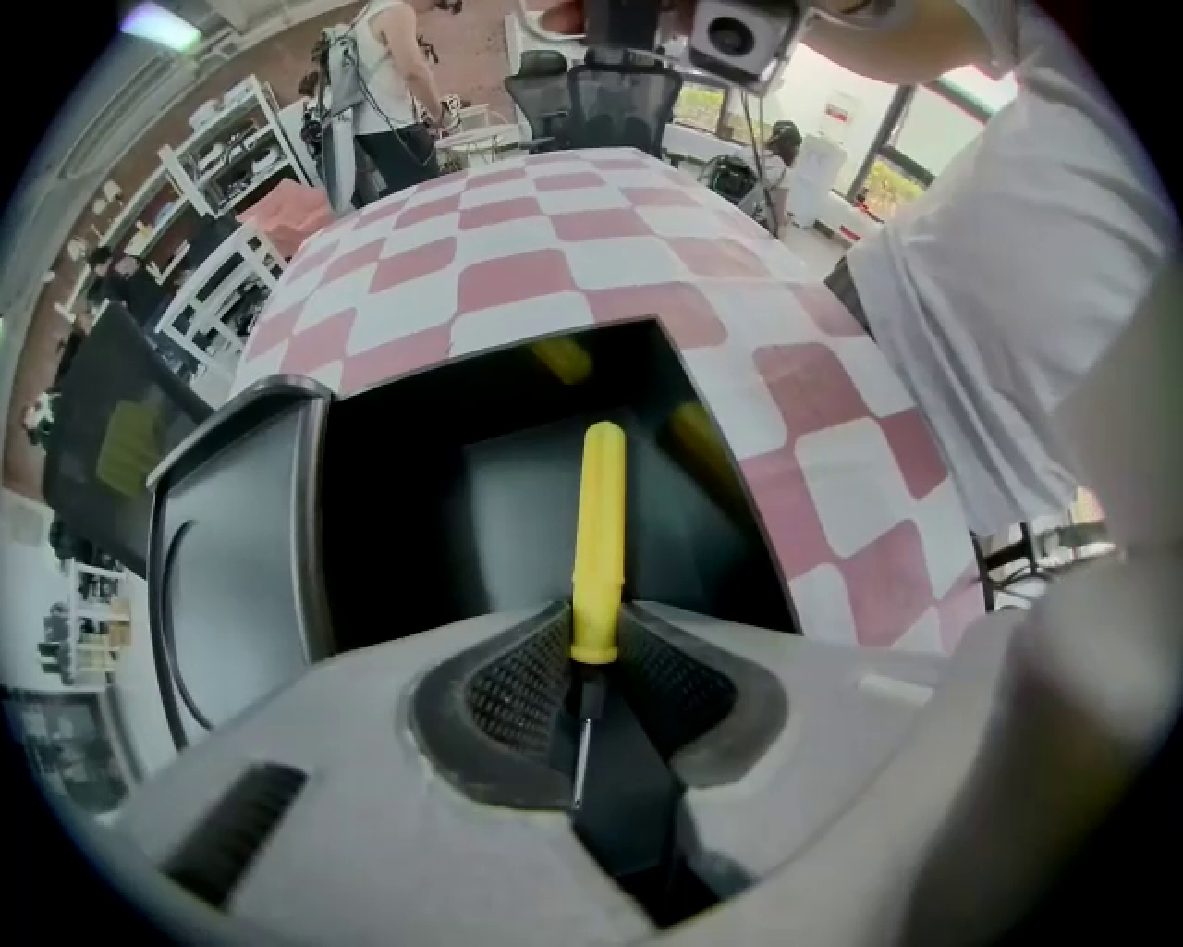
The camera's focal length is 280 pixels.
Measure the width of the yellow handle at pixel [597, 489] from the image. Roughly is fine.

Approximately 2 centimetres

